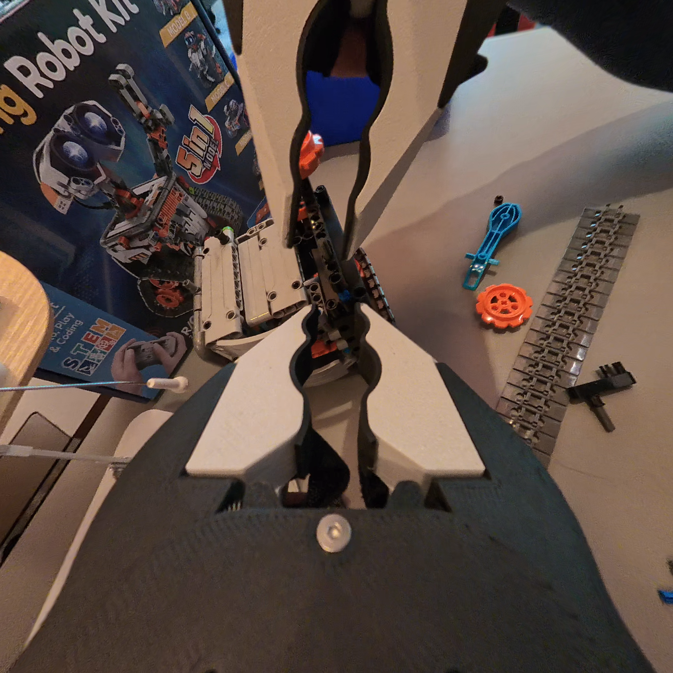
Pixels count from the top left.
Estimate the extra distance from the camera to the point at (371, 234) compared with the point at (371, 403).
23.6 centimeters.
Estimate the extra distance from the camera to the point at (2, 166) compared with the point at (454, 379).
8.9 centimeters.
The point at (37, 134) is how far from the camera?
18.4 centimeters.
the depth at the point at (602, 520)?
16.7 centimeters.
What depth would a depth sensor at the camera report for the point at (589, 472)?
17.8 centimeters.
